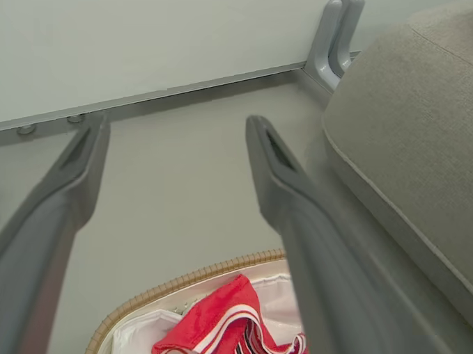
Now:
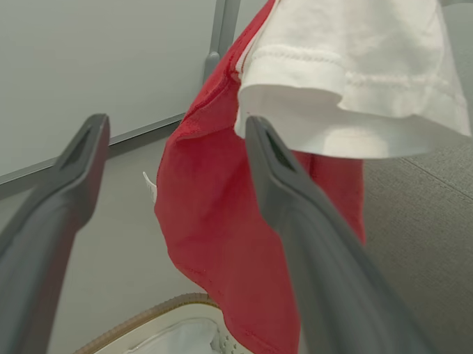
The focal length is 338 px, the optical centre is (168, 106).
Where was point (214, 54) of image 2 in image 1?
[337, 1]
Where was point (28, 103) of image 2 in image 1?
[137, 32]
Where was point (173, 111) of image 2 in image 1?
[281, 61]
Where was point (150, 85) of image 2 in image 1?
[261, 29]
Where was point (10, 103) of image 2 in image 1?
[120, 30]
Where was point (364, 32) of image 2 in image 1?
out of view
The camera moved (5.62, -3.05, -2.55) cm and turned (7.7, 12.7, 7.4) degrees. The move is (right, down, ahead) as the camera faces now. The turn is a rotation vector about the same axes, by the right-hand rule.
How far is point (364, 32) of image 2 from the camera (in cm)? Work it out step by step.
Same point in image 1: out of view, so can't triangulate
Estimated depth ≈ 13.8 cm
